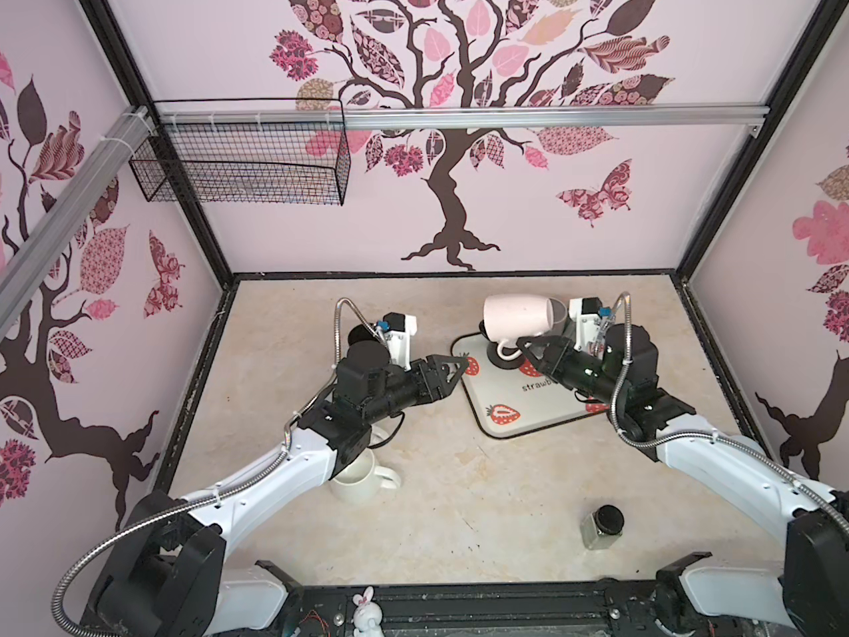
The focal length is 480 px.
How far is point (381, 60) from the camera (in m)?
0.874
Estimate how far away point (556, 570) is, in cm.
80.4
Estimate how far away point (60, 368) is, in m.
0.724
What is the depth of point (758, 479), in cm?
49.4
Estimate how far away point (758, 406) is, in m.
1.029
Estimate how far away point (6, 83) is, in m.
0.632
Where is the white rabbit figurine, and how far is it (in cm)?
(367, 614), 73.4 cm
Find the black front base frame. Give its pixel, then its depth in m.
(602, 620), 0.760 m
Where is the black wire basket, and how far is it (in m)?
(310, 166), 0.830 m
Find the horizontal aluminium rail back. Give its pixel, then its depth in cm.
(740, 116), 94.4 cm
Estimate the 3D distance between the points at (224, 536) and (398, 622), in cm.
44.0
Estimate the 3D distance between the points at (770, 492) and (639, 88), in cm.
76.7
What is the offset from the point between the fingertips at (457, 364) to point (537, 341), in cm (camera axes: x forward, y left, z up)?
-1.3, -13.0, 3.8
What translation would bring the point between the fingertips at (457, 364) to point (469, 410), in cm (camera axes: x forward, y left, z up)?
18.2, -3.2, -11.1
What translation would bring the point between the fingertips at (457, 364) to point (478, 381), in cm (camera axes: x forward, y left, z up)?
24.8, -5.7, -6.0
